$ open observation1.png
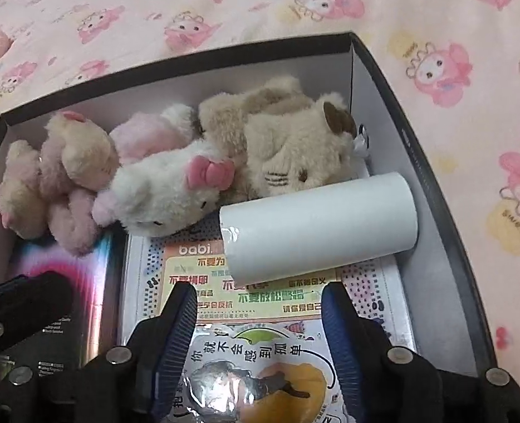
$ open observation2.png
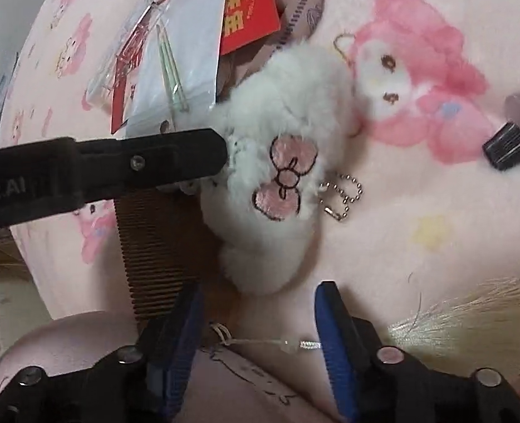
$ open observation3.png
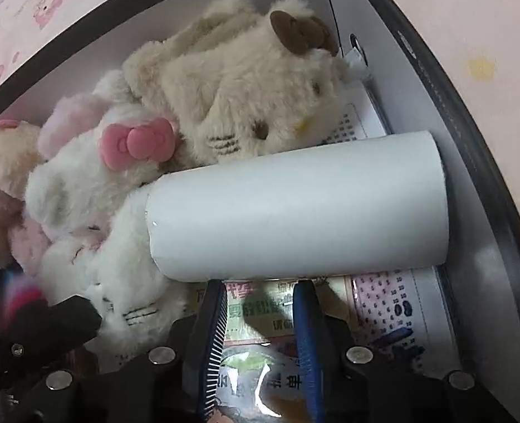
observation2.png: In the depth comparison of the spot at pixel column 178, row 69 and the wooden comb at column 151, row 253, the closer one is the wooden comb at column 151, row 253.
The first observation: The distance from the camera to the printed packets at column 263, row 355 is 172 mm.
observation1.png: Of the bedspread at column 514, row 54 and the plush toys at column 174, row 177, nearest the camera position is the plush toys.
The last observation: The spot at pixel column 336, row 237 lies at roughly 100 mm from the camera.
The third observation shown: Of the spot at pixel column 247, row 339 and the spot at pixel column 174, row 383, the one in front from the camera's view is the spot at pixel column 174, row 383.
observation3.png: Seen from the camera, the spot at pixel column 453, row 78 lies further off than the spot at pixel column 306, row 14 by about 34 mm.
